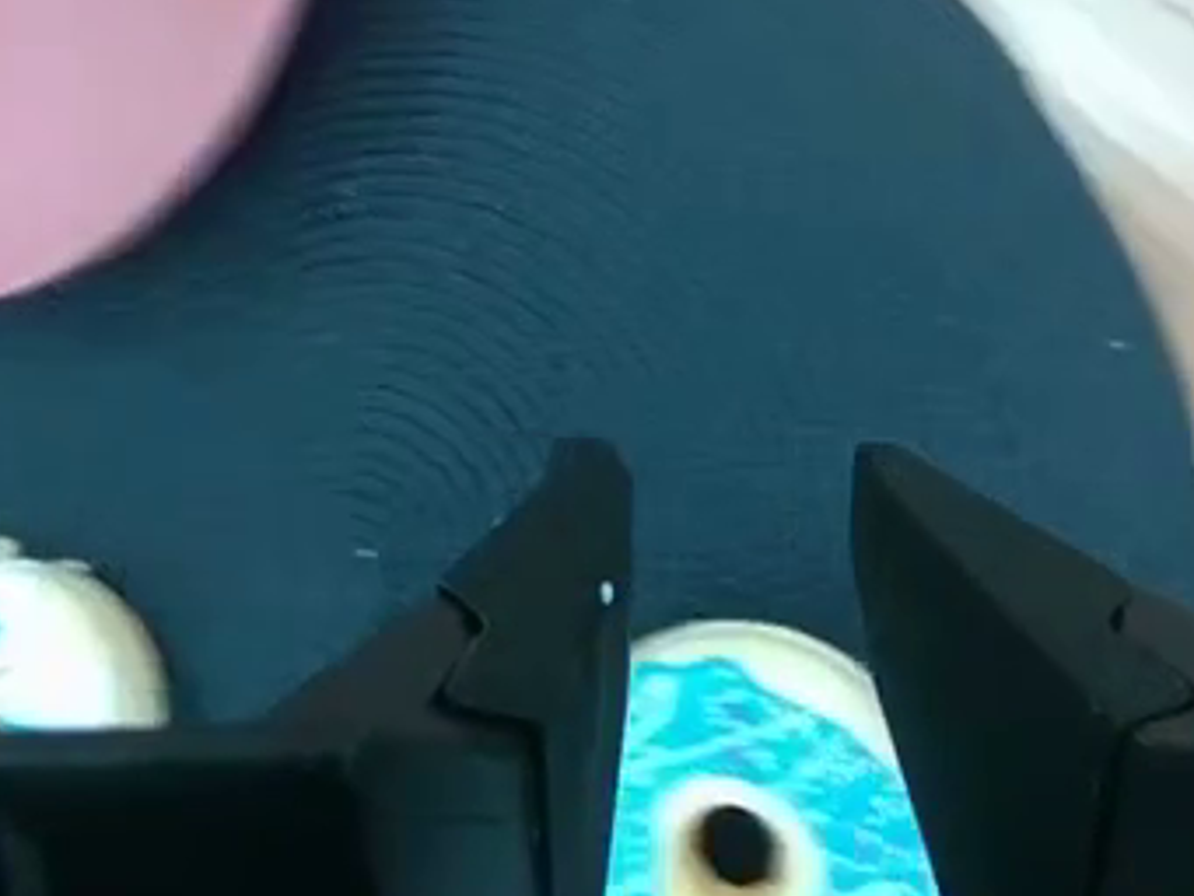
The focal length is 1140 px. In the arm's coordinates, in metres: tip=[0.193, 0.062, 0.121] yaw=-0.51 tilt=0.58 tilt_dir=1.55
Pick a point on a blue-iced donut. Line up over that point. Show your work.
Blue-iced donut: pixel (716, 810)
Going straight down, the gripper lands at: (870, 471)
Gap right in the picture: about -0.027 m
Gap up in the picture: about -0.064 m
Picture right, in the arm's axes = (cos(yaw), sin(yaw)) = (cos(-0.51), sin(-0.51)) = (0.873, -0.488)
Picture up, in the arm's axes = (-sin(yaw), cos(yaw)) = (0.488, 0.873)
Move = gap right * picture right + gap up * picture up = -0.027 * (0.873, -0.488) + (-0.064) * (0.488, 0.873) = (-0.055, -0.043) m
Goal = tip + move = (0.193, 0.062) + (-0.055, -0.043) = (0.138, 0.019) m
Length of the move = sqrt((-0.055)^2 + (-0.043)^2) = 0.070 m
Lined up before the move (within 0.02 m)? 0.070 >= 0.02, so no
